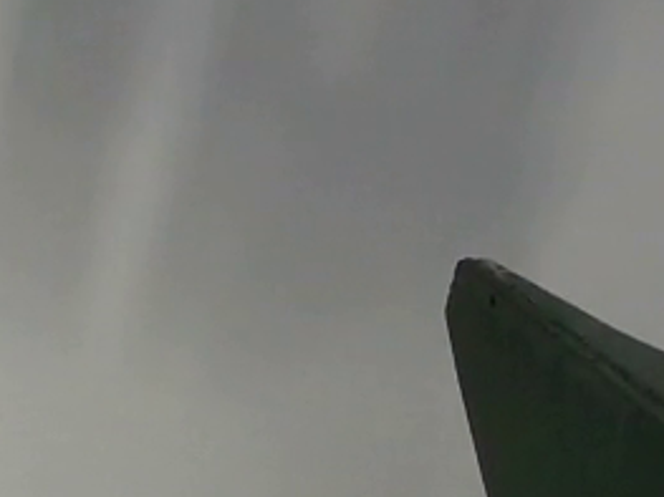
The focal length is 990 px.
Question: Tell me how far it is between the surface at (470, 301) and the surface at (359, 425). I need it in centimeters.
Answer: approx. 5.9 centimeters

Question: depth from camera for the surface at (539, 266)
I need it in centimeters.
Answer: approx. 18.7 centimeters

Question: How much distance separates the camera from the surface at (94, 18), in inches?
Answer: approx. 6.8 inches

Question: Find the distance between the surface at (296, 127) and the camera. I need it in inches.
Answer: approx. 7.1 inches

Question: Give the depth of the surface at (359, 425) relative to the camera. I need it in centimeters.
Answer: approx. 19.9 centimeters

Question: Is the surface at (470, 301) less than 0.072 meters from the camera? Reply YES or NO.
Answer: NO

